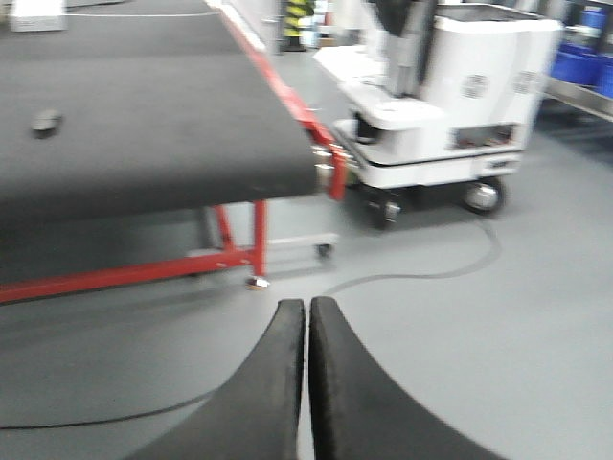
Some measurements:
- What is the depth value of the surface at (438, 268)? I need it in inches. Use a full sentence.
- The camera sees the surface at (438, 268) at a depth of 71.7 in.
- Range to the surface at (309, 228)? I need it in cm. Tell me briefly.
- The surface at (309, 228) sits 203.6 cm from the camera.
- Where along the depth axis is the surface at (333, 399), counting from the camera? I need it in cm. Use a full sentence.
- The surface at (333, 399) has a depth from the camera of 7.4 cm.
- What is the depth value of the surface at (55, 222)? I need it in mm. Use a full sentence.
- From the viewpoint of this photo, the surface at (55, 222) is 712 mm away.
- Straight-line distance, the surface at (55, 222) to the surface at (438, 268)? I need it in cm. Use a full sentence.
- The actual distance between the surface at (55, 222) and the surface at (438, 268) is close to 143.0 cm.
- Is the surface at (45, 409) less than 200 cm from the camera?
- yes
